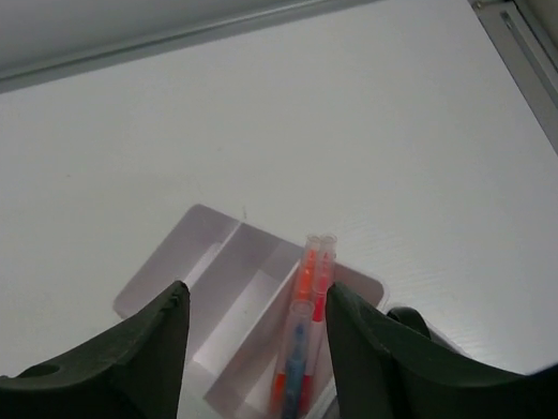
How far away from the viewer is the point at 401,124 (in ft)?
1.277

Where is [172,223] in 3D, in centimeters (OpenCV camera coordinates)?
(-9.3, 1.2, 36.5)

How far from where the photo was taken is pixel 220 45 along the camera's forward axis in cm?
45.4

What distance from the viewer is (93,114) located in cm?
43.0

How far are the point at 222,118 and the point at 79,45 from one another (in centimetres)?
23.3

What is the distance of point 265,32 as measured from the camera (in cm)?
45.6

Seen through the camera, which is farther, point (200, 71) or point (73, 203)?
point (200, 71)

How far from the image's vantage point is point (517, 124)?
378 mm

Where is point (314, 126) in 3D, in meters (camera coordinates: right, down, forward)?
(0.032, -0.076, 0.397)

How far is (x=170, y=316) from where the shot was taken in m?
0.114

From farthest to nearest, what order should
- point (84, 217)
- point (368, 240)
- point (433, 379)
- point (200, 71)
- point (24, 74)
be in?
1. point (24, 74)
2. point (200, 71)
3. point (84, 217)
4. point (368, 240)
5. point (433, 379)

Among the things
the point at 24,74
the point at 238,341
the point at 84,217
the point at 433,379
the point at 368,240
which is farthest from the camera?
the point at 24,74

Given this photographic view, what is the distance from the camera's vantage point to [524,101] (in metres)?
0.389

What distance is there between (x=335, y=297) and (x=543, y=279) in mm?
260

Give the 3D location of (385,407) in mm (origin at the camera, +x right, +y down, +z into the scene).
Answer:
(21, 39, 81)

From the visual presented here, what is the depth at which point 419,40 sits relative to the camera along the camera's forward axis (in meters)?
0.431

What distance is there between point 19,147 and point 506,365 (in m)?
0.475

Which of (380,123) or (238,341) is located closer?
(238,341)

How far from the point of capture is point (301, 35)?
449 millimetres

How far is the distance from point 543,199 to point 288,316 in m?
0.249

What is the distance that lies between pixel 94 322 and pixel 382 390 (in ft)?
1.010

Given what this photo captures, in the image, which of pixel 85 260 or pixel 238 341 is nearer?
pixel 238 341

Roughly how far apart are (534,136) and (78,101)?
441 millimetres
